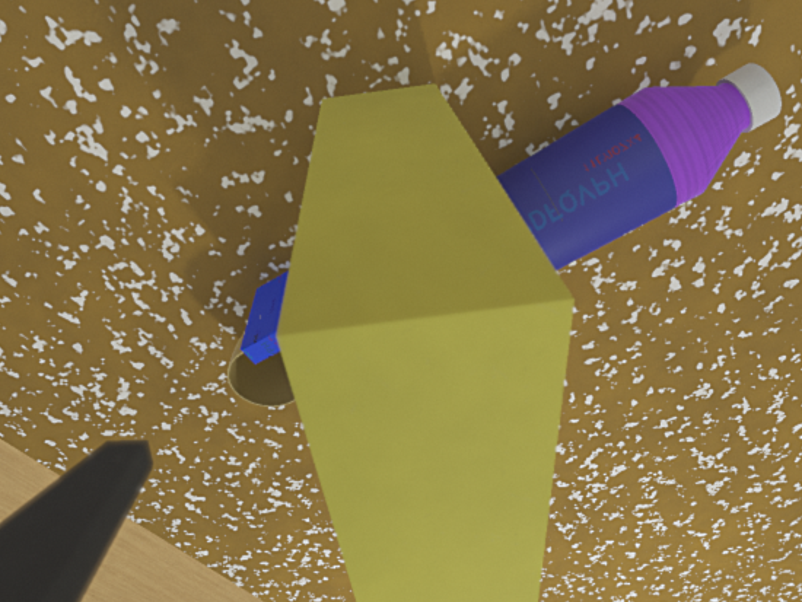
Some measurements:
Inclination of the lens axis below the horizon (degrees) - 56 deg
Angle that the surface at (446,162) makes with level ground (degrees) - 90 deg
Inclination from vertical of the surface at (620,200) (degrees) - 83 deg
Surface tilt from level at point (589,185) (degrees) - 32 deg
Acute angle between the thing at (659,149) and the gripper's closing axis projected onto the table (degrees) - 34 deg
